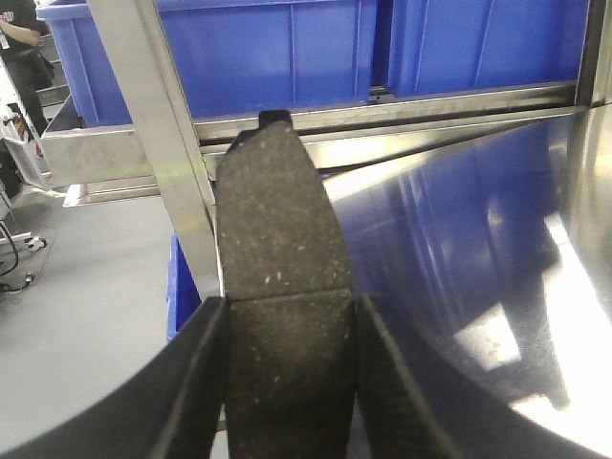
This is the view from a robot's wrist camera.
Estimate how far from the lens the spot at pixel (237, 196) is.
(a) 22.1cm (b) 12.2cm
(b)
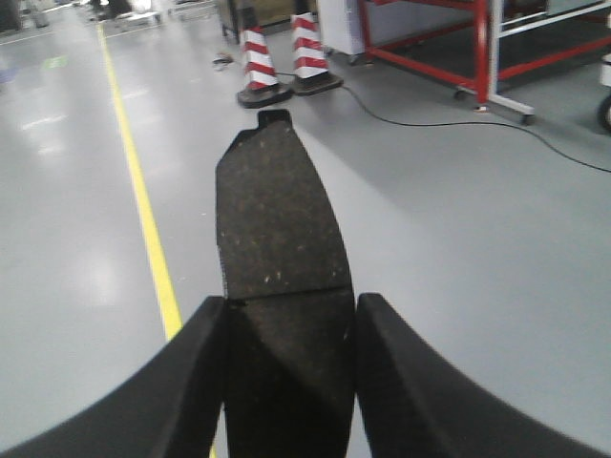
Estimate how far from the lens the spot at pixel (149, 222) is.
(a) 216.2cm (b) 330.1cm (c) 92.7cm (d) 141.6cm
(a)
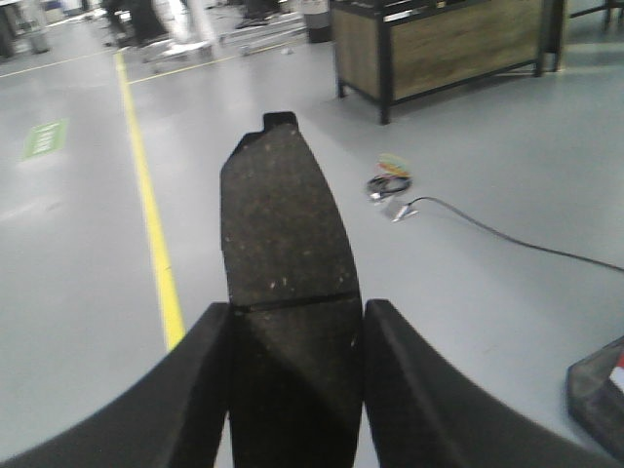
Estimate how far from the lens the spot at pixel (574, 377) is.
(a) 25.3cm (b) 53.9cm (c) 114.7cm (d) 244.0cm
(c)
